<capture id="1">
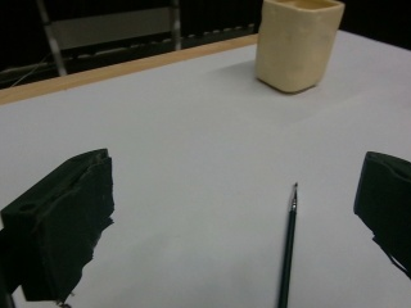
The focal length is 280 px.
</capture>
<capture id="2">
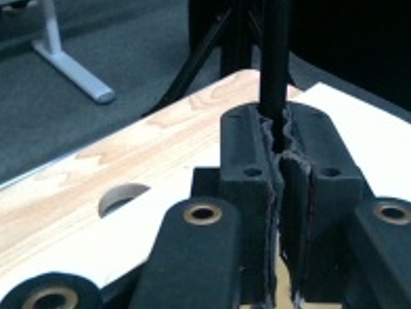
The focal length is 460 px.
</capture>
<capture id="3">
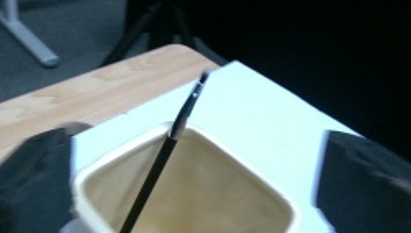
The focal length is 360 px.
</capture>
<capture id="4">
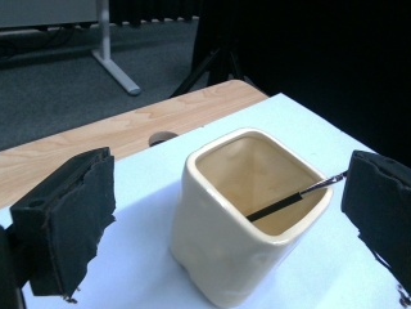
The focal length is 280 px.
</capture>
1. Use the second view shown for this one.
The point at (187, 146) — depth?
43.3 cm.
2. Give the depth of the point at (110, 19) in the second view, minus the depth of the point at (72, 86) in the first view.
158.6 cm.
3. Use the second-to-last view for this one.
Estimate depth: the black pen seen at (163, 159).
18.0 cm.
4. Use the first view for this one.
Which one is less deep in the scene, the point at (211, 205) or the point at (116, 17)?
The point at (211, 205).
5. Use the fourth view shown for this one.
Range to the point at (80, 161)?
8.4 cm.
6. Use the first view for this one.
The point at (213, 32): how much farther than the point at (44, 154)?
231.5 cm.
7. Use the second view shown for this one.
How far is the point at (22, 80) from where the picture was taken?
162.4 cm.
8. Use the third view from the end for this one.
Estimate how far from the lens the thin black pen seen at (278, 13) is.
9.7 cm.
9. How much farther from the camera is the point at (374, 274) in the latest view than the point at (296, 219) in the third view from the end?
19.1 cm.
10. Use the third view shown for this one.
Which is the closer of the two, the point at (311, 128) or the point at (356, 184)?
The point at (356, 184).
